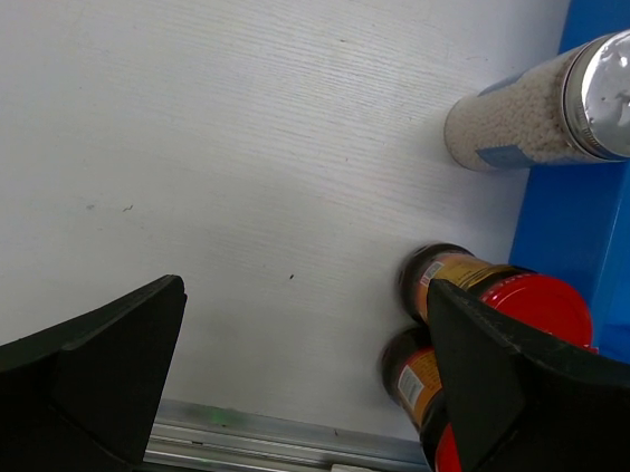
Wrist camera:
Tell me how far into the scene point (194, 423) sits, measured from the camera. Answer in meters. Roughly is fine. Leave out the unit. 0.36
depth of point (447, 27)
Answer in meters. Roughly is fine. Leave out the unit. 0.33
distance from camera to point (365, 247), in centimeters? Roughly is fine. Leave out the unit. 34
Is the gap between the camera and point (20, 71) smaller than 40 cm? yes
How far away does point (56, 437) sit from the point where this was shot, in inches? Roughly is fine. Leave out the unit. 3
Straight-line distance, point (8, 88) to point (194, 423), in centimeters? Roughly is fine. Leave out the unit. 29
